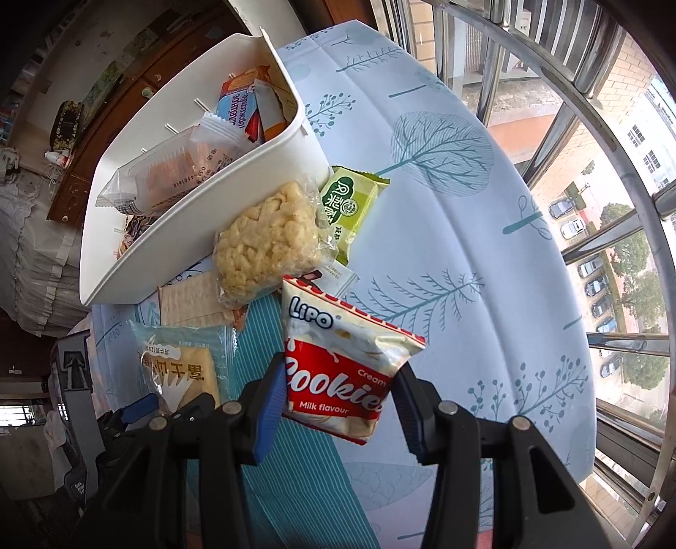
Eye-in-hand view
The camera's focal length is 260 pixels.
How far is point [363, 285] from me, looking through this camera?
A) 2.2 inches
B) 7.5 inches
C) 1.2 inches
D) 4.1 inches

B

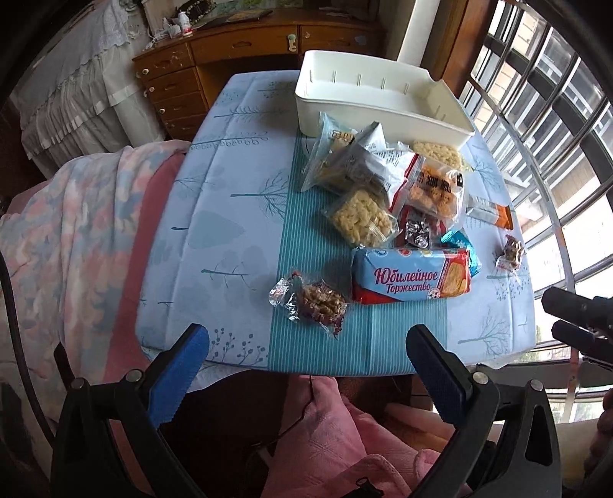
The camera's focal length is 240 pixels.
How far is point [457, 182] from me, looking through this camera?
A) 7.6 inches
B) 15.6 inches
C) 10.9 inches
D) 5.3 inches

C

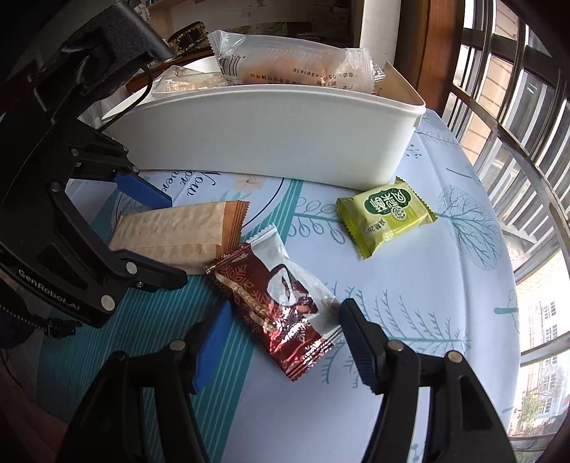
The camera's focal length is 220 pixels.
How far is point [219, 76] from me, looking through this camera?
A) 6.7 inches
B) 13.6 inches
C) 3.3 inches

A

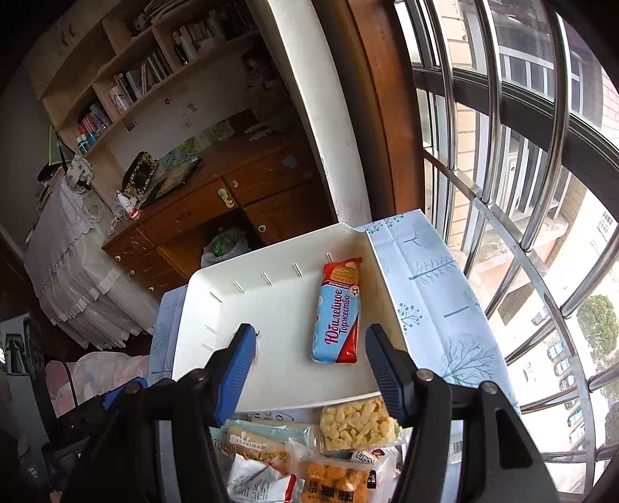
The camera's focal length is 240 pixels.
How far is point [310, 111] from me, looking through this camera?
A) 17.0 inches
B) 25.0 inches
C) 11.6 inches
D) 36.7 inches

A

